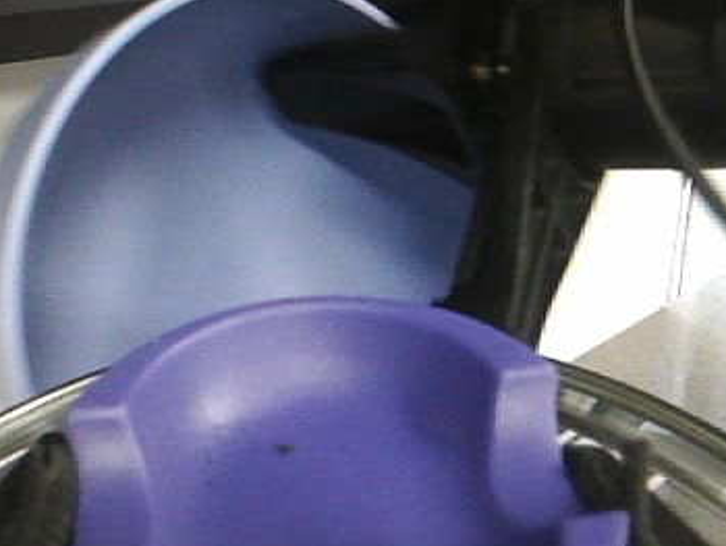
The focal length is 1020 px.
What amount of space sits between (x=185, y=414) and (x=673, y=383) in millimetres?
688

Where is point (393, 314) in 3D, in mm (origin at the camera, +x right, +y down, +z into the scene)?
(4, 5, 133)

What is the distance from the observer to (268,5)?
0.257 m

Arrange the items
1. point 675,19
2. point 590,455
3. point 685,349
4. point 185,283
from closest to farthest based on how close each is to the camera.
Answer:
1. point 590,455
2. point 675,19
3. point 185,283
4. point 685,349

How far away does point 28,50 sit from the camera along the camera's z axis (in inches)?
12.99

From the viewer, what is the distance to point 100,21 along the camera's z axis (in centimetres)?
34.2

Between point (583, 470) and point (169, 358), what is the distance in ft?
0.166

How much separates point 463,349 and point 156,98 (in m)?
0.167

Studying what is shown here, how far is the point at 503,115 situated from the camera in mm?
245

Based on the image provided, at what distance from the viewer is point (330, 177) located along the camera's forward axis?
31.5 centimetres

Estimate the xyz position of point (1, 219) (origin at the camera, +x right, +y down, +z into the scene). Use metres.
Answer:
(-0.075, -0.011, 0.210)

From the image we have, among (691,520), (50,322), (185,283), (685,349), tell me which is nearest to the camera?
(691,520)

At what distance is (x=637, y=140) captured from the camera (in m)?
0.239

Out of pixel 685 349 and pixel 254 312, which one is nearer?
pixel 254 312

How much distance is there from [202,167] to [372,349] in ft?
0.571

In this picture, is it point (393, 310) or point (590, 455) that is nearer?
point (590, 455)

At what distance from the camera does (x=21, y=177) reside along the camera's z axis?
0.206m

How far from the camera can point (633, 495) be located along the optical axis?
10.1 centimetres

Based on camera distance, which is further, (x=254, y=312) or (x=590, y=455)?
(x=254, y=312)

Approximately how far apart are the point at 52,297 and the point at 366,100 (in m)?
0.100

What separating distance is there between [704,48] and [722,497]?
0.102 m

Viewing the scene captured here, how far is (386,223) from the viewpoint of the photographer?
1.036ft

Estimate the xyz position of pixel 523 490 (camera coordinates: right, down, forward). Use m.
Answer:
(0.018, 0.024, 0.115)
